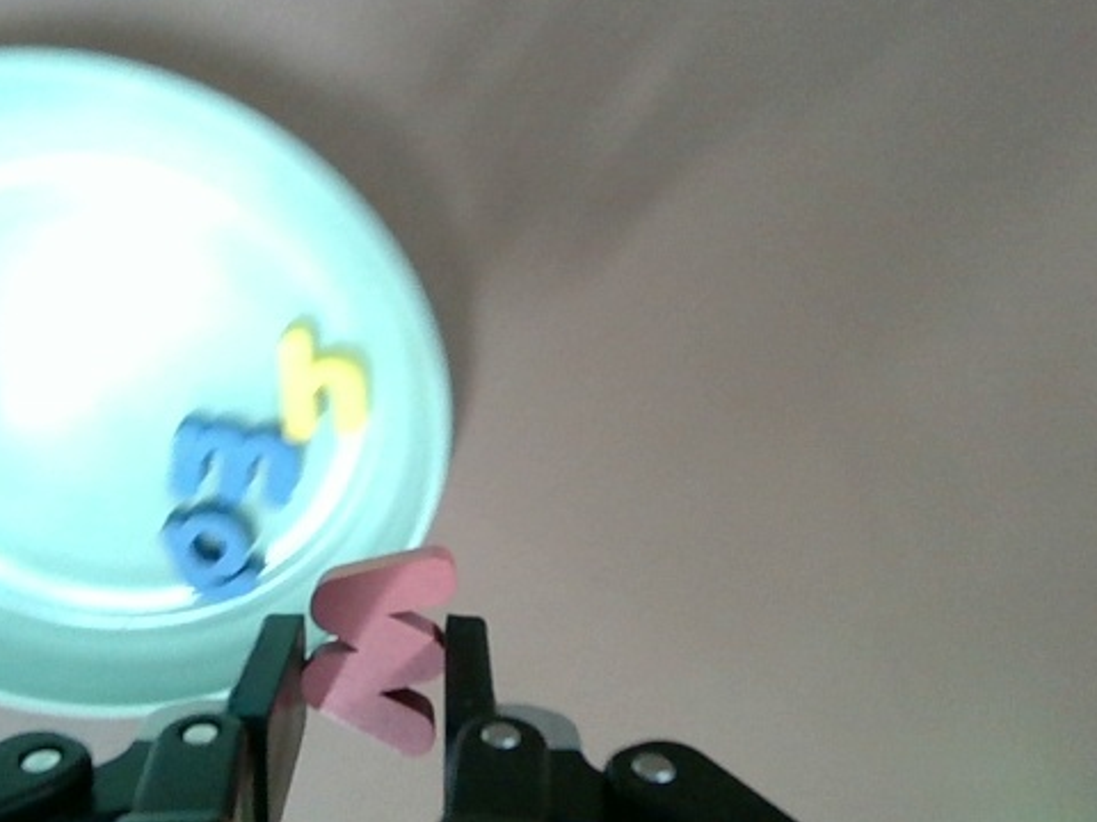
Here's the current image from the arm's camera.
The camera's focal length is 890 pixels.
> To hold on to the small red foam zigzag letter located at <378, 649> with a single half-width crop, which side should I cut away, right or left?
right
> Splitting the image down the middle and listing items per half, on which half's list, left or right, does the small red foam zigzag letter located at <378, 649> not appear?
right
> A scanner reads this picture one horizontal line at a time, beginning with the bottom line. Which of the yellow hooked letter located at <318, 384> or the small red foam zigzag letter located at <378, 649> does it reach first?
the small red foam zigzag letter
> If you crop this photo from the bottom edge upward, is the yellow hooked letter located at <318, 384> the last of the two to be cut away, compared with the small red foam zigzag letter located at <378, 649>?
yes
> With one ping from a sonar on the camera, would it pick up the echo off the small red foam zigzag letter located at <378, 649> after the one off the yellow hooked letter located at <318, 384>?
no
